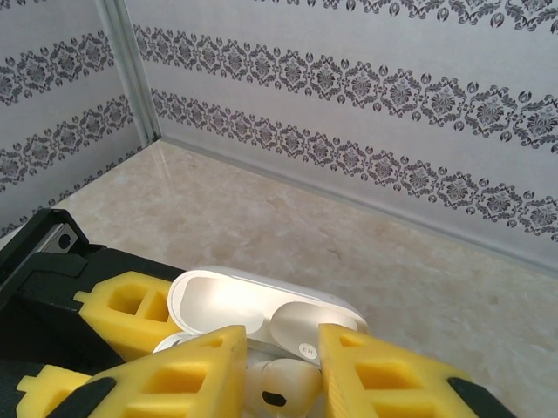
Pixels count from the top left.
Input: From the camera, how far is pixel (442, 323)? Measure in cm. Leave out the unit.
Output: 44.8
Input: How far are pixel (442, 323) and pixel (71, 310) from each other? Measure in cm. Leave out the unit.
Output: 45.8
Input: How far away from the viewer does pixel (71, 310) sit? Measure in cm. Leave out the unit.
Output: 10.2
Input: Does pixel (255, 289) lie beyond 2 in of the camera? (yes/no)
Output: yes
